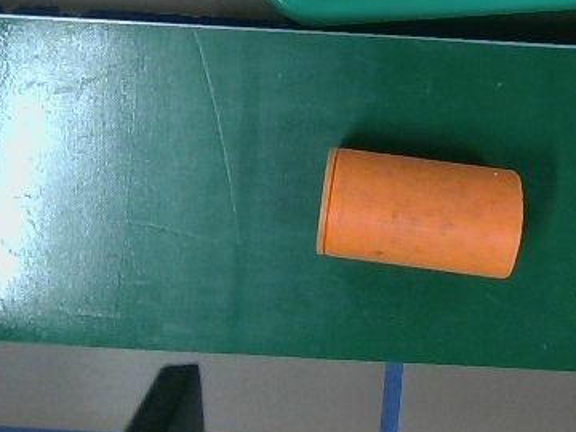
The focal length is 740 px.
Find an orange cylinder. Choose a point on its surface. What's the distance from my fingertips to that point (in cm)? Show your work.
Where the fingertips would meet: at (422, 376), depth: about 16.0 cm
Orange cylinder: at (405, 212), depth: about 30.6 cm
Forward = object depth - fingertip depth = 30.6 - 16.0 = 14.6 cm
Right of the fingertips: about 0.4 cm
Down from the fingertips: about -1.5 cm
Distance = sqrt(forward^2 + right^2 + down^2) = sqrt(14.6^2 + 0.4^2 + (-1.5)^2) = 14.7 cm
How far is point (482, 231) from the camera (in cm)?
30.4
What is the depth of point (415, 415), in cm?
41.9
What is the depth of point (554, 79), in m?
0.33
